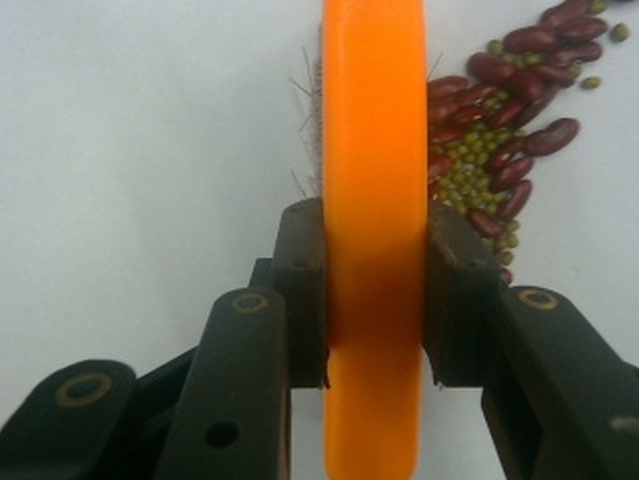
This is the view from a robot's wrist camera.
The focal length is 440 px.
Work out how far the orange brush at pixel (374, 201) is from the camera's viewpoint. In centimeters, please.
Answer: Around 8.7 centimeters.
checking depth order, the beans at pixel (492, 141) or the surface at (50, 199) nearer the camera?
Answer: The beans at pixel (492, 141), it seems.
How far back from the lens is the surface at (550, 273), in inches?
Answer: Close to 5.8 inches.
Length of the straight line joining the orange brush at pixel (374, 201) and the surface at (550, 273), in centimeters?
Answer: Close to 9.4 centimeters.
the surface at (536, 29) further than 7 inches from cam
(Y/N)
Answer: N
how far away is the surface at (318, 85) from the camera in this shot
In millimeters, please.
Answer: Maybe 156 millimeters.
